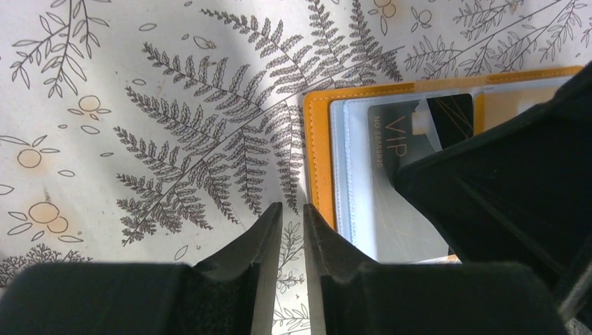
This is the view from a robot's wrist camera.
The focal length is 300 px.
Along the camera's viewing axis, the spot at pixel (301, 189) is 152 millimeters out.
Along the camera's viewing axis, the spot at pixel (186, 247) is 146 millimeters out.
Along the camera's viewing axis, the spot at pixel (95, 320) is 30 millimeters out.
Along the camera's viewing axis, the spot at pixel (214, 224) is 147 millimeters out.
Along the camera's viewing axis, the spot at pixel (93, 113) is 126 millimeters out.
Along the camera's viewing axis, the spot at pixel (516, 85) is 161 millimeters out.
